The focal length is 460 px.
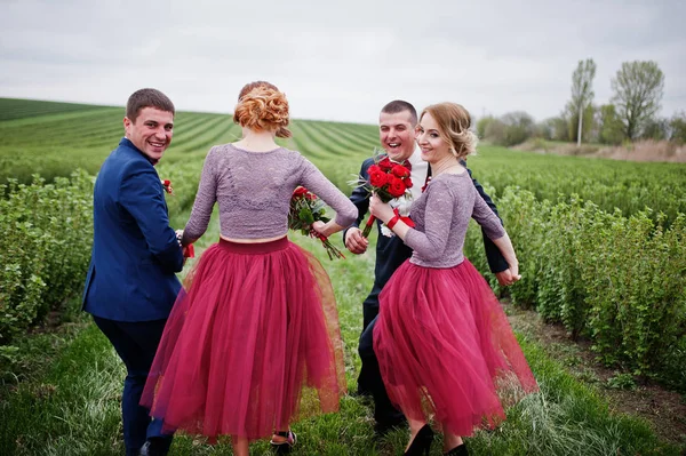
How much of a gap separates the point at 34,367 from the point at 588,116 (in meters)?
67.1

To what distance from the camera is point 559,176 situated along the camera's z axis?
1485 centimetres

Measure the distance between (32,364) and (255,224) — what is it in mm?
3739

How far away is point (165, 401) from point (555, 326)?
17.8 ft

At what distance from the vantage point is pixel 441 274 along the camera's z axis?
319 centimetres

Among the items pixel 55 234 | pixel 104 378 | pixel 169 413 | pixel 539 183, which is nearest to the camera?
pixel 169 413

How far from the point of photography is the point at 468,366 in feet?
9.59

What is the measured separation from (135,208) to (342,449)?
95.1 inches

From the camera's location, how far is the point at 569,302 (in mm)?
5766

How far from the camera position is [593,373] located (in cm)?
503

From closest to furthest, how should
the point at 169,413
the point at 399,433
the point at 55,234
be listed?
the point at 169,413, the point at 399,433, the point at 55,234

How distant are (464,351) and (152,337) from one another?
2.11 meters

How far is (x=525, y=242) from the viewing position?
7.28m

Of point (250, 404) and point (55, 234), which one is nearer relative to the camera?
point (250, 404)

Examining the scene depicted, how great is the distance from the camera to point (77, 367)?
16.1ft

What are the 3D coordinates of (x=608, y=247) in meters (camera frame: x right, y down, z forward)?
(2.95, 0.22, 5.14)

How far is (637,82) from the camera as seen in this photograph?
4216 cm

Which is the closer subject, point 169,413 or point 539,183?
point 169,413

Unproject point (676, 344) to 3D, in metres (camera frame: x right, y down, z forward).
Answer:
(3.26, 1.14, 4.54)

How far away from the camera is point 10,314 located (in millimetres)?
4609

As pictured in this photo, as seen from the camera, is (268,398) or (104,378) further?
(104,378)

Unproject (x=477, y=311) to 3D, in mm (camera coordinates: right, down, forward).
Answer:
(951, 591, 3285)

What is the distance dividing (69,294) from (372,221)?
5.51 meters
